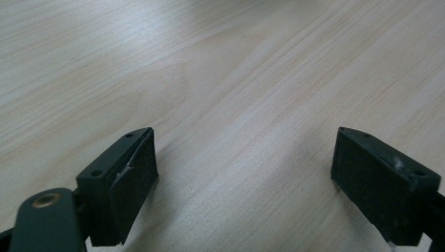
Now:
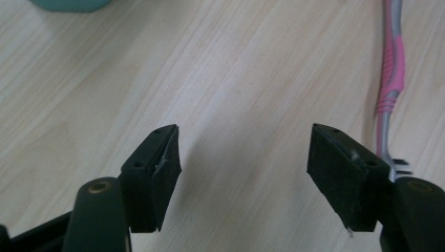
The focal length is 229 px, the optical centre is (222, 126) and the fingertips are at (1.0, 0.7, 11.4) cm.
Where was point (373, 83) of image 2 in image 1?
out of view
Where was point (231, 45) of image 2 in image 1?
[358, 39]
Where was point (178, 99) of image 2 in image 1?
[300, 70]
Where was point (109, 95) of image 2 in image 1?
[232, 51]
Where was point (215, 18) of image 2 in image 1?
[343, 17]
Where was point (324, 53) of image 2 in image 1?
out of view
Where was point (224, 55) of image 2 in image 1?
[350, 45]
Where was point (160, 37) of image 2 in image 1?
[288, 20]
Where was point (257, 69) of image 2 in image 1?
[386, 63]
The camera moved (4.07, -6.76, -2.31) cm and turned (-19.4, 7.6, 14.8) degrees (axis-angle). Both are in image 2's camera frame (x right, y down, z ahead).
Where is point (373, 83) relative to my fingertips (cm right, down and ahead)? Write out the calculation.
Match in image 1: out of view, so can't triangulate
Depth ~ 14.8 cm
Right of the camera = (x - centre x) * depth / focal length = (373 - 222) * 14.8 / 229 = 9.8 cm
Down from the camera = (y - centre y) * depth / focal length = (83 - 126) * 14.8 / 229 = -2.8 cm
Offset = (right, down, depth) - fingertips = (9.8, -2.8, 14.8) - (1.0, 0.7, 11.4) = (8.8, -3.5, 3.4) cm
Between the fingers? no
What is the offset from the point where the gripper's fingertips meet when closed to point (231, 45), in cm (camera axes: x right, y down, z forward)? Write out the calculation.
Match in image 1: (358, 39)
Lens distortion: small
With the camera's turn undone = (358, 39) rotated by (19.4, -7.6, -14.8) degrees = (305, -93)
Parallax in y = -93 - 45 = -138 px
Pixels from centre = -93 - 126 = -219 px
Depth = (focal length * move down - pixels from centre * move ahead) / parallax = (229 * (-6.76) - (-219) * (-2.31)) / (-138) = (-1548.04 - 505.89) / (-138) = -2053.93 / (-138) = 14.9 cm
Right of the camera = (x - centre x) * depth / focal length = (231 - 222) * 14.9 / 229 = 0.6 cm
Down from the camera = (y - centre y) * depth / focal length = (45 - 126) * 14.9 / 229 = -5.3 cm
Offset = (right, down, depth) - fingertips = (0.6, -5.3, 14.9) - (1.0, 0.7, 11.4) = (-0.4, -6.0, 3.5) cm
Between the fingers? no
